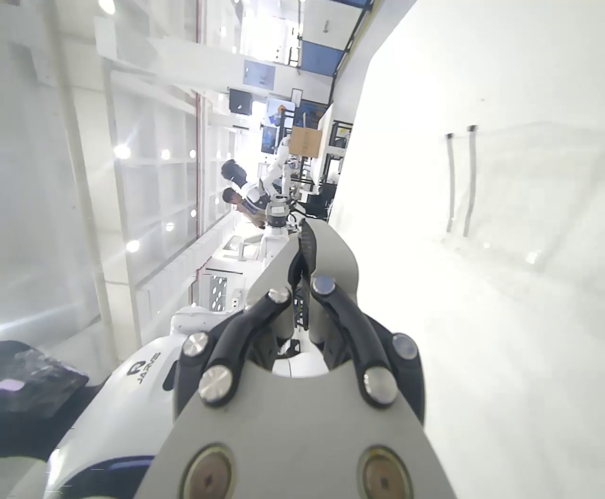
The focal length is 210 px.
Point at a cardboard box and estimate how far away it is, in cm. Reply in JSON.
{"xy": [305, 141], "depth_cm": 189.1}
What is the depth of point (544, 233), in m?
0.14
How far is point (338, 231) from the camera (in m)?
0.70
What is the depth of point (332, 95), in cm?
496.9
